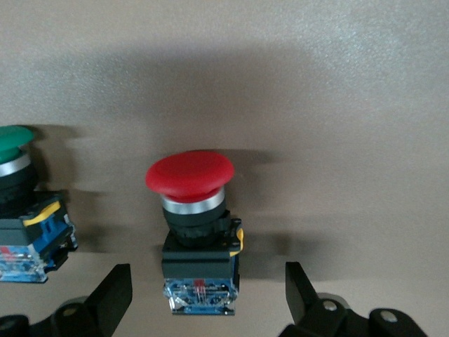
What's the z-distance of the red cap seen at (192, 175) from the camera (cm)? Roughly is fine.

12 centimetres

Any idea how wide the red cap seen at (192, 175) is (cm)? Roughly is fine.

4 centimetres

